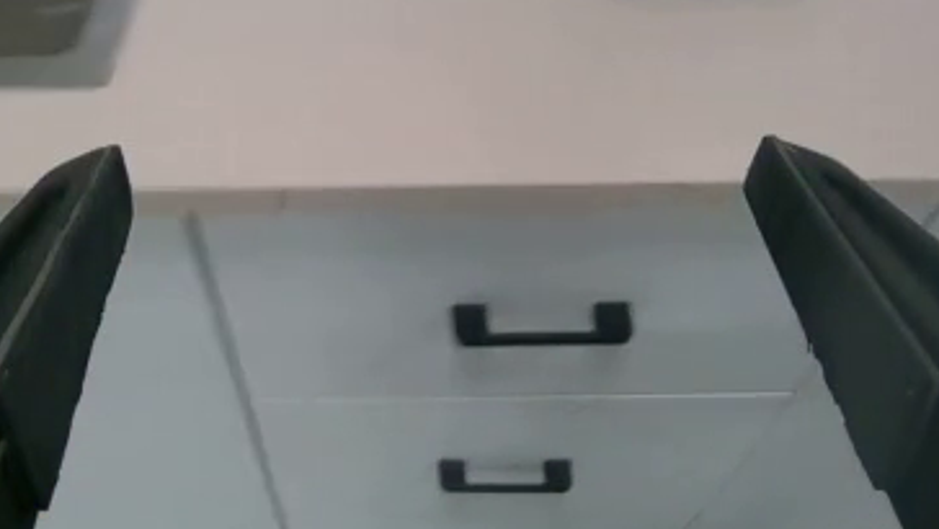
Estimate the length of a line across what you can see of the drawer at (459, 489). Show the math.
Actual size ≈ 37.6 cm
Edge pixels: (283, 492), (719, 486)
Size in the image = √((719 − 283)² + (492 − 486)²) = 436 px
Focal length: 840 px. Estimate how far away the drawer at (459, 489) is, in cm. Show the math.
Distance from the camera = focal length × actual size / size in the image = 840 × 37.6 / 436 = 72.4 cm
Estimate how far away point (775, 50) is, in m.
0.43
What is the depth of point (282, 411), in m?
0.57
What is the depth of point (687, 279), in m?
0.46
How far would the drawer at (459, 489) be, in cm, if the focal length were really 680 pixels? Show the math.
Distance from the camera = focal length × actual size / size in the image = 680 × 37.6 / 436 = 58.6 cm
